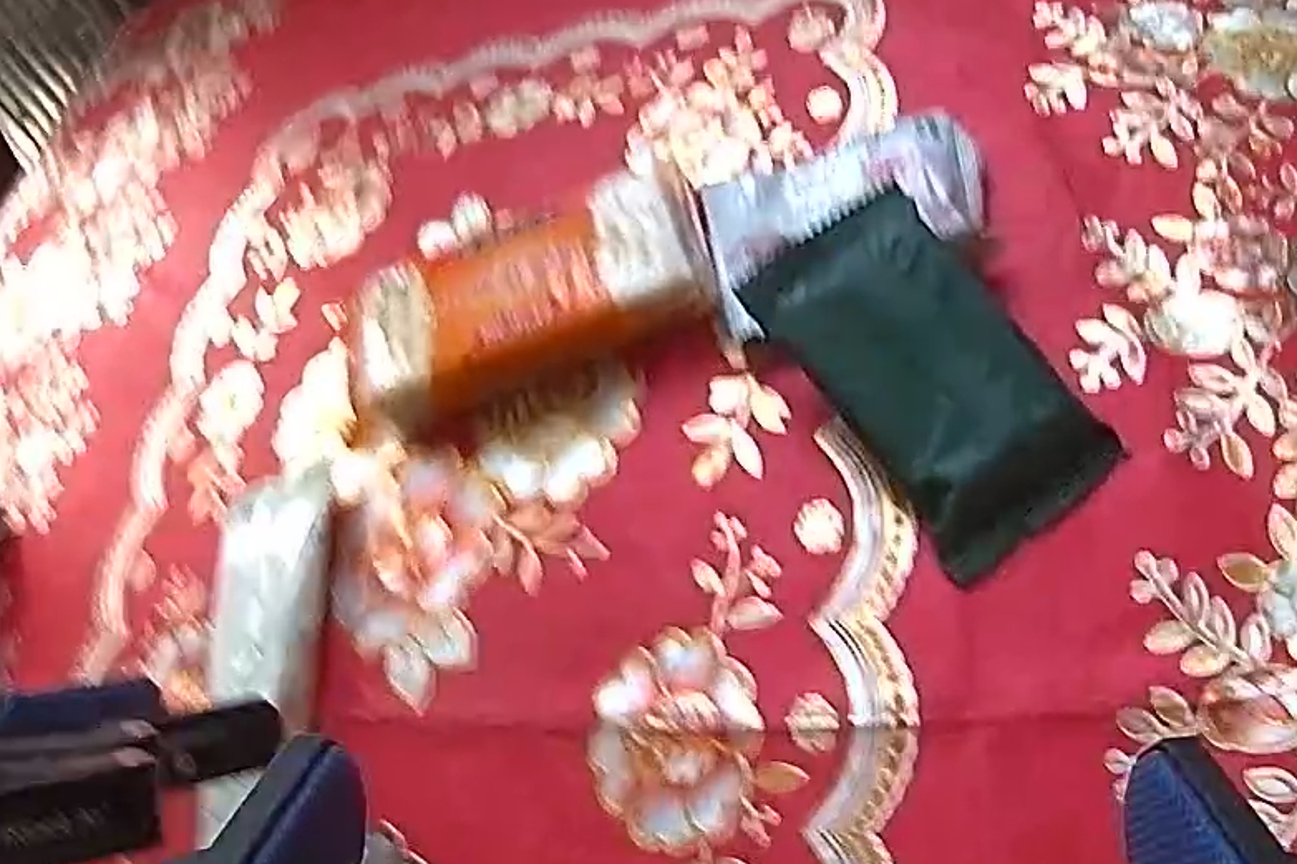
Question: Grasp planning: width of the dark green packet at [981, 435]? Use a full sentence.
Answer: To grasp the dark green packet at [981, 435], the gripper must open about 4.9 cm.

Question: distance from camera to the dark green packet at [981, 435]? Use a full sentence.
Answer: The z-distance from the camera to the dark green packet at [981, 435] is 23.8 cm.

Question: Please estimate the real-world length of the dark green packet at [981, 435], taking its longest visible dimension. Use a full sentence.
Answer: The object referred to as the dark green packet at [981, 435] is roughly 9.5 cm long.

